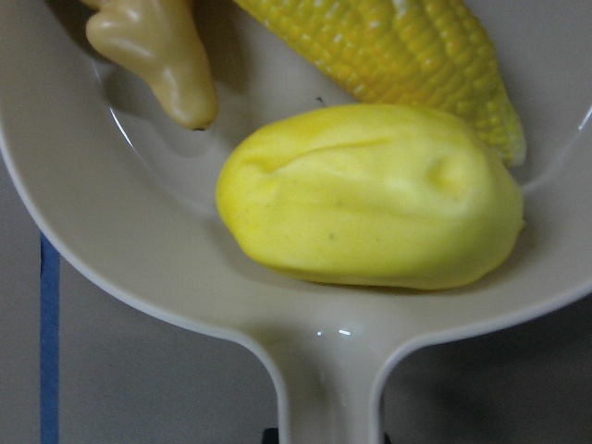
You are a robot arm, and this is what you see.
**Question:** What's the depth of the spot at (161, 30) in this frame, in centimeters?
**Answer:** The camera is 14 cm from the spot at (161, 30).

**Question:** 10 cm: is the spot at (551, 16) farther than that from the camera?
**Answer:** Yes.

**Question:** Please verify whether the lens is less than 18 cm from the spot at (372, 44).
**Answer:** Yes.

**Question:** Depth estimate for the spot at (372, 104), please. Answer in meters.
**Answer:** The spot at (372, 104) sits about 0.13 m away.

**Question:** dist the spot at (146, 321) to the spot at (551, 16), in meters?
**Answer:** About 0.20 m.

